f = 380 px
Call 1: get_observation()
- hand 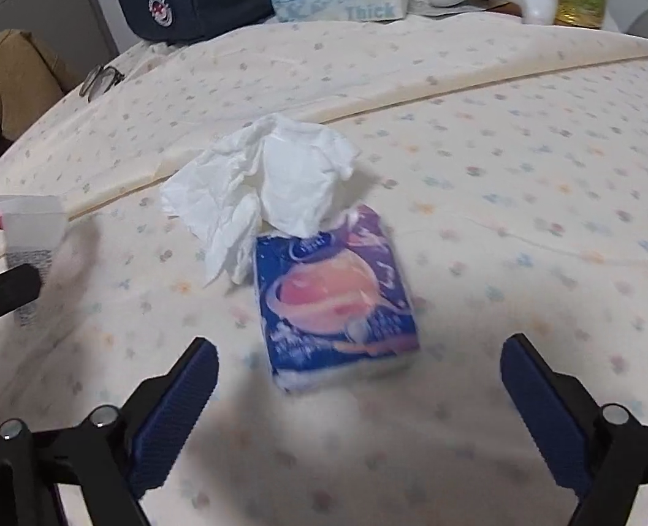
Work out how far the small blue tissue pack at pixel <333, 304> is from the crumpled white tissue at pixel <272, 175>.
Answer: 6.5 cm
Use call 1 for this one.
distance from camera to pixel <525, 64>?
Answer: 22.9 cm
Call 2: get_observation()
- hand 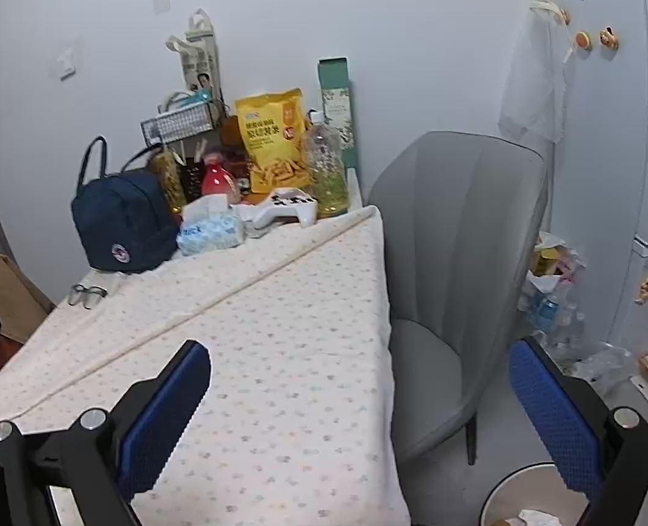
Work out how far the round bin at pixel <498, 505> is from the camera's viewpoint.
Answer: 55.8 cm
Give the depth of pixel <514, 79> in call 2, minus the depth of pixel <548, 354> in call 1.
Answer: 90.9 cm
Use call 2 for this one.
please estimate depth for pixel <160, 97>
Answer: 114.9 cm
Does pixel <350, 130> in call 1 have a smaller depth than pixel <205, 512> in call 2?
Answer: yes
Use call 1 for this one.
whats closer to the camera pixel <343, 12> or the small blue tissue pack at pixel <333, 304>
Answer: the small blue tissue pack at pixel <333, 304>
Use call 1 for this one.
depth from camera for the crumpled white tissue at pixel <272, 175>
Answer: 16.1 cm
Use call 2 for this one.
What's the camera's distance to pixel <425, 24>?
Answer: 99.4 cm
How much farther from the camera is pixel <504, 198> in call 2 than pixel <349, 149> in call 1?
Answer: 45.7 cm
